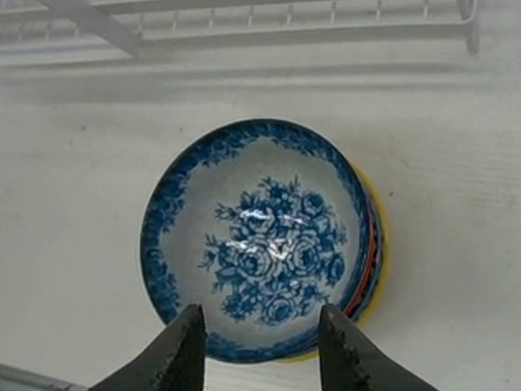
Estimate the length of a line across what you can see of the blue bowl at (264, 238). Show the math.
Real span ≈ 11.9 cm
Edge pixels: (158, 317), (354, 171)
Span in pixels = sqrt((354 - 158)^2 + (317 - 171)^2) = 244 px
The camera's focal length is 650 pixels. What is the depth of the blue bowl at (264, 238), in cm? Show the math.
Distance from the camera = focal length * real span / span in pixels = 650 * 11.9 / 244 = 31.7 cm
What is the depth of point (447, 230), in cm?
37.3
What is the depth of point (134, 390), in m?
0.09
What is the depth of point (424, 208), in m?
0.38
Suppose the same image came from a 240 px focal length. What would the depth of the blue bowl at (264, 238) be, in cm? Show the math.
Distance from the camera = focal length * real span / span in pixels = 240 * 11.9 / 244 = 11.7 cm
